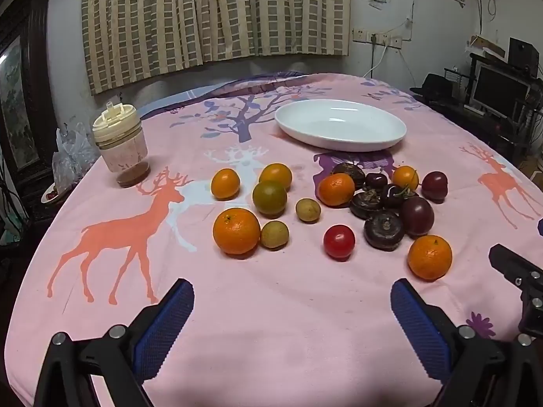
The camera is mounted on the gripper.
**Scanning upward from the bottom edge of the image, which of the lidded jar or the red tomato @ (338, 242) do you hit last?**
the lidded jar

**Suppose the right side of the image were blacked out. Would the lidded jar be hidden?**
no

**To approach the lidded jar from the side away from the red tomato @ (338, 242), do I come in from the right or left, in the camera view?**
left

